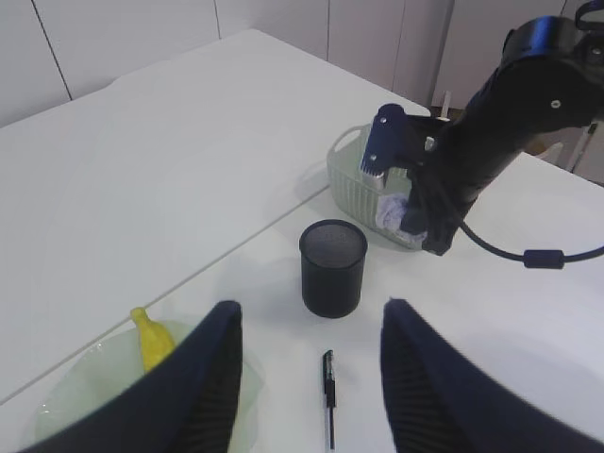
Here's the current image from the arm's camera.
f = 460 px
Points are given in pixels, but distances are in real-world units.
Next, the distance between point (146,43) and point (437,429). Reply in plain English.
My estimate is 1122mm.

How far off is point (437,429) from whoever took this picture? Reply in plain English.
I'd estimate 77mm.

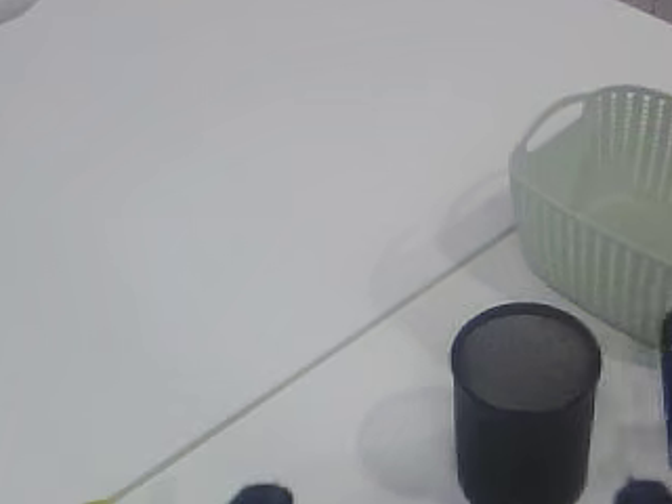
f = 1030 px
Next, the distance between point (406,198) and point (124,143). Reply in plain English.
My estimate is 254mm.

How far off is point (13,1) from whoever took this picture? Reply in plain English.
I'd estimate 1080mm.

